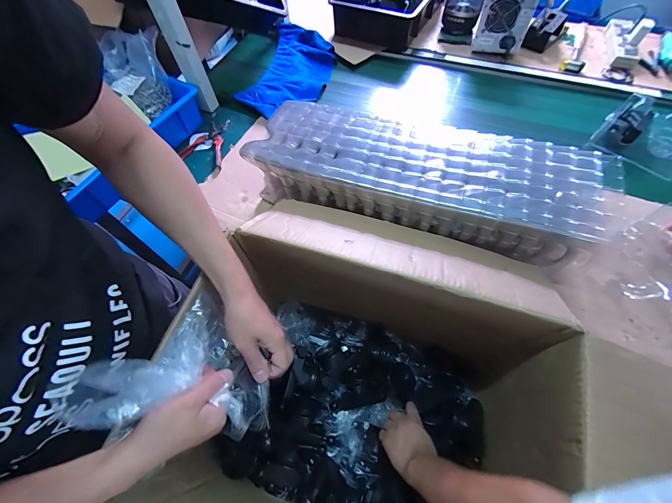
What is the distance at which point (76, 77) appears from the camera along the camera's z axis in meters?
0.22

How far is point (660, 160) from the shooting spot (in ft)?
1.94

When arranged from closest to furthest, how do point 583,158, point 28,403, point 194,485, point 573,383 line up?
point 28,403 < point 573,383 < point 194,485 < point 583,158

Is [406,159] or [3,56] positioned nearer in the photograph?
[3,56]

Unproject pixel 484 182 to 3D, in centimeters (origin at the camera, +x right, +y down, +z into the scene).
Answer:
(22.7, -10.6, 45.3)

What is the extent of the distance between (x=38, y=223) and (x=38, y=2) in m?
0.15

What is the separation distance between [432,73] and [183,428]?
3.125ft

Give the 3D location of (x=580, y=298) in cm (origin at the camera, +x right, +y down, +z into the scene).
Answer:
(41.5, 8.0, 50.2)

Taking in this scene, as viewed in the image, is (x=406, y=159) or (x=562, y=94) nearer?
(x=406, y=159)

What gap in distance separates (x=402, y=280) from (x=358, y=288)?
0.12 m

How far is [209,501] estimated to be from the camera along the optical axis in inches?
15.42

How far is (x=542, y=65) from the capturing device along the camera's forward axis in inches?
29.79

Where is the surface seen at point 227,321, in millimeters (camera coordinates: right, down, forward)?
(-135, 87, 368)

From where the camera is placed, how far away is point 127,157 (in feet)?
1.01

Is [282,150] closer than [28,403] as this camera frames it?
No

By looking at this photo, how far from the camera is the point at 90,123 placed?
0.856ft

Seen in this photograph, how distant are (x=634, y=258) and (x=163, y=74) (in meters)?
1.00

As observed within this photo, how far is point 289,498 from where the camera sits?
19.57 inches

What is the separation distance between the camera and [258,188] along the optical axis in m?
0.64

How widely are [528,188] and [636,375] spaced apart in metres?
0.26

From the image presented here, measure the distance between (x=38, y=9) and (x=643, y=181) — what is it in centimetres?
92.7

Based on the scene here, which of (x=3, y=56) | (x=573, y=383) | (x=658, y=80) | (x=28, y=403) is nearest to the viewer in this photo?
(x=3, y=56)

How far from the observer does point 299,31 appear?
2.780 ft
